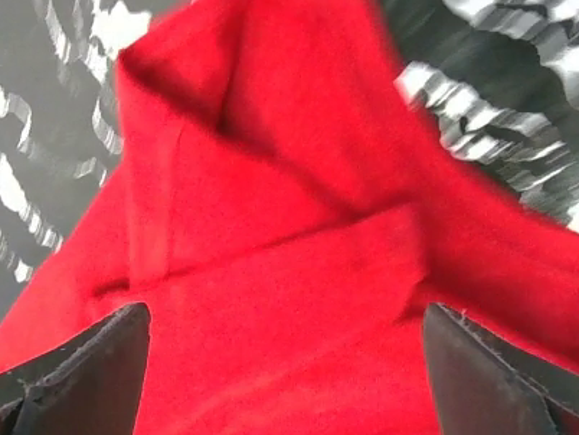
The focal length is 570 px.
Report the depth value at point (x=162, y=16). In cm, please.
27.8 centimetres
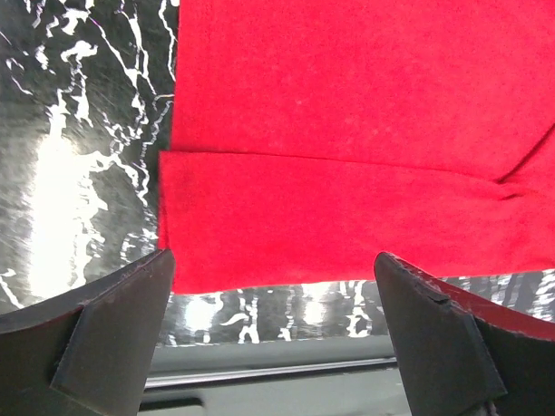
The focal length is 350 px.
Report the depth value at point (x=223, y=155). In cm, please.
29.0 centimetres
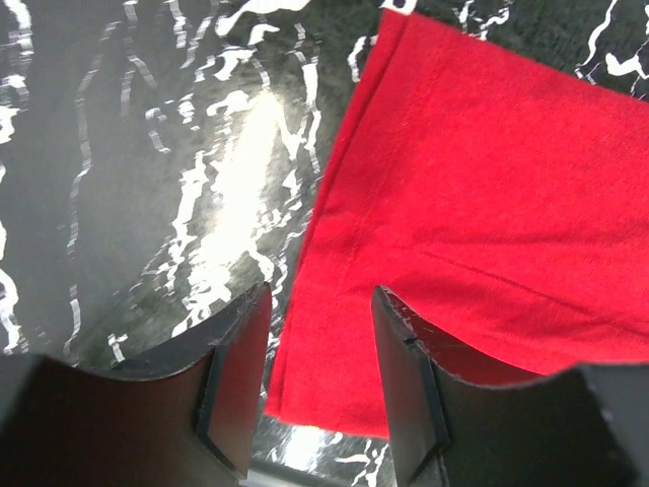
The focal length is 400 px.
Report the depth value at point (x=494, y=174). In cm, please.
20.1 centimetres
